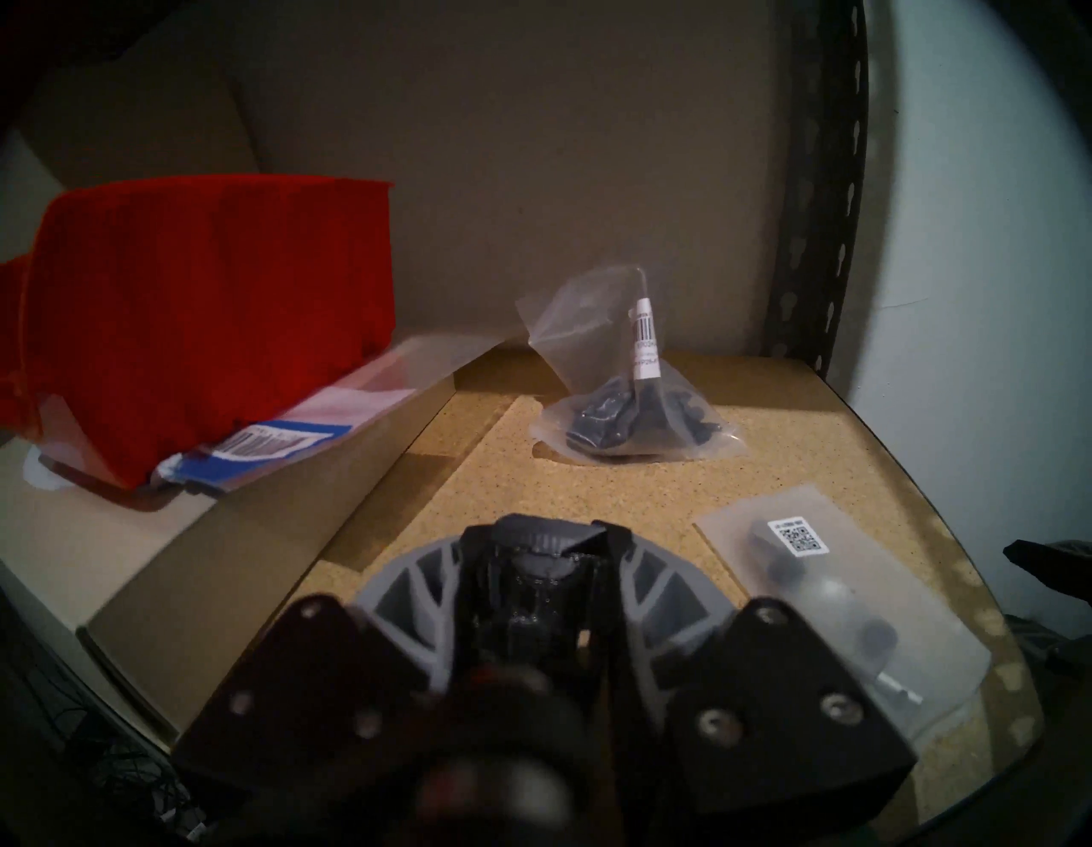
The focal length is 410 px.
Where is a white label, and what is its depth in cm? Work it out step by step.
Pixel: (646, 357)
Edges: (643, 298), (647, 378)
Apparent size = √((647 − 643)² + (378 − 298)²) = 80 px
True size ≈ 3.1 cm
Distance from the camera = focal length × true size ÷ apparent size = 410 × 3.1 ÷ 80 = 15.9 cm
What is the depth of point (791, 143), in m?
0.23
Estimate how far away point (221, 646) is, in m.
0.09
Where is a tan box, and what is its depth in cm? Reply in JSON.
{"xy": [149, 601], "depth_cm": 7.6}
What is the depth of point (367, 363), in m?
0.18
